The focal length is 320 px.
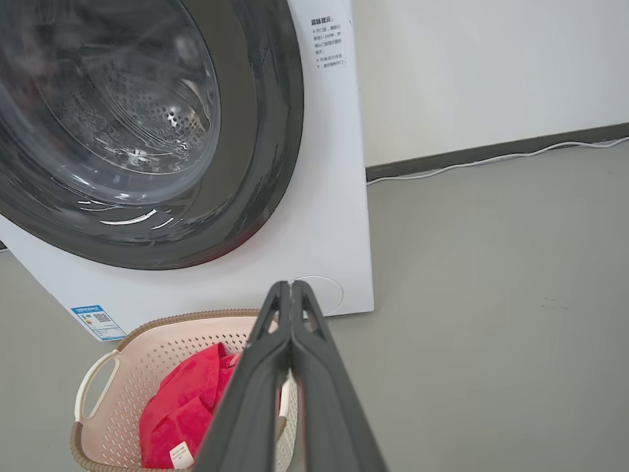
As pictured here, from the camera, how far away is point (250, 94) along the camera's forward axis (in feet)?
1.19

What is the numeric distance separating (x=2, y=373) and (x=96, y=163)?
68.7 cm

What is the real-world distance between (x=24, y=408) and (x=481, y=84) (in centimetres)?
145.4

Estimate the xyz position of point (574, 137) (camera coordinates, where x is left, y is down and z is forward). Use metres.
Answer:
(-0.851, -0.320, 1.126)

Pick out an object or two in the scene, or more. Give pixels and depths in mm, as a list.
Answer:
- basket (129,387): 491 mm

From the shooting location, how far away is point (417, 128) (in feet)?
3.55

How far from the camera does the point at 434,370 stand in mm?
558

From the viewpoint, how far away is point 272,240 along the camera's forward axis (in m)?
0.53

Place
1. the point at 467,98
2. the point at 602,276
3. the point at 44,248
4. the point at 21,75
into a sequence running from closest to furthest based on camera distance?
the point at 21,75
the point at 44,248
the point at 602,276
the point at 467,98

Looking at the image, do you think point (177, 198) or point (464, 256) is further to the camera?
point (464, 256)

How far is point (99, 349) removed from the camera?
72.0cm

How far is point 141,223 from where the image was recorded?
47.7cm

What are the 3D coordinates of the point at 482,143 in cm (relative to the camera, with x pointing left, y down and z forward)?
(-55.0, -30.4, 112.8)

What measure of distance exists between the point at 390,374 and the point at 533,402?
0.21 meters

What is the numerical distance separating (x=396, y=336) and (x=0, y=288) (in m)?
1.36

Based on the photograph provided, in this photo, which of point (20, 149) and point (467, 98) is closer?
point (20, 149)

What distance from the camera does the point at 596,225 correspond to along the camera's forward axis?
0.81 meters

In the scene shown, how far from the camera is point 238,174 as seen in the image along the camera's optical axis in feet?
1.38
